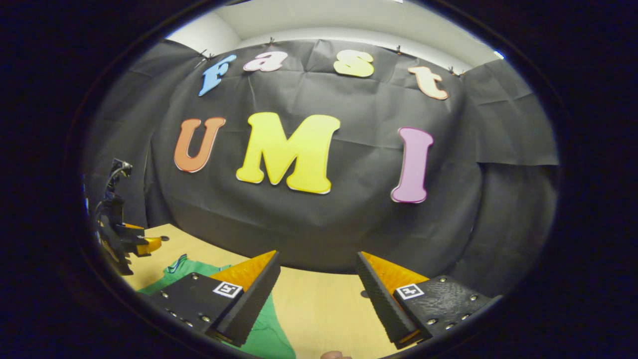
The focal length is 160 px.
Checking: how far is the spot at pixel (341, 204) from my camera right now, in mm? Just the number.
521

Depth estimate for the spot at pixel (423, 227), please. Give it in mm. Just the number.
506

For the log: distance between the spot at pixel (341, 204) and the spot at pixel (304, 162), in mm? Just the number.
202

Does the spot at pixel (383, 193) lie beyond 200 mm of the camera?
Yes.

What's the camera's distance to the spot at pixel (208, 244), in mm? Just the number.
522

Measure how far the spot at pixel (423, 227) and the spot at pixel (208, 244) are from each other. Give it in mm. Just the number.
894

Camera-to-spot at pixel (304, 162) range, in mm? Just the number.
534

